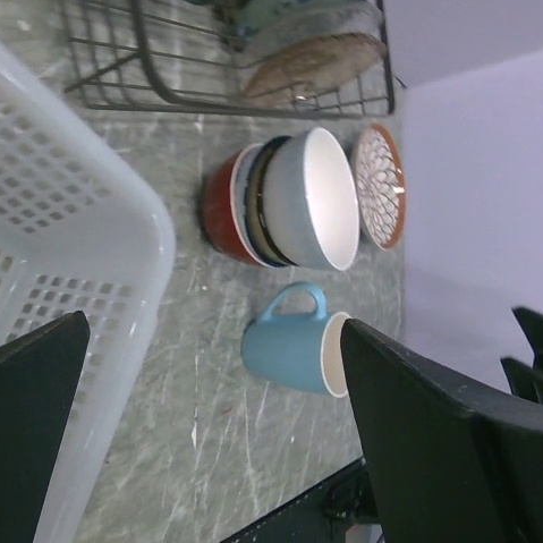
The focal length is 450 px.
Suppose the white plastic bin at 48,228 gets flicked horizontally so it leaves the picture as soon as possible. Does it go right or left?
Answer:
left
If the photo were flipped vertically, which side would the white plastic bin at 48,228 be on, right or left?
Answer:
left
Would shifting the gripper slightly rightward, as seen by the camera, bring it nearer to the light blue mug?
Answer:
yes
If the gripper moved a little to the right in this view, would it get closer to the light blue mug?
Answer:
yes
